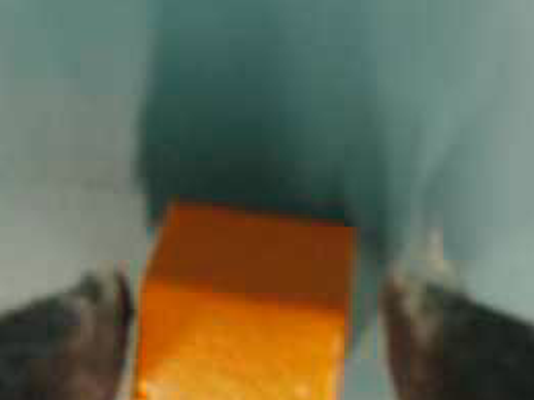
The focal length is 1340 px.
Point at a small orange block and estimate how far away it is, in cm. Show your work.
Pixel: (244, 289)
Edges: (140, 327), (343, 355)
Size in the image = √((343 - 140)² + (355 - 327)²) = 205 px
True size ≈ 2.3 cm
Distance from the camera = focal length × true size / size in the image = 1340 × 2.3 / 205 = 15.0 cm
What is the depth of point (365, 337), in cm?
18.1
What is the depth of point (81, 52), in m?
0.167
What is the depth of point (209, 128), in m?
0.170
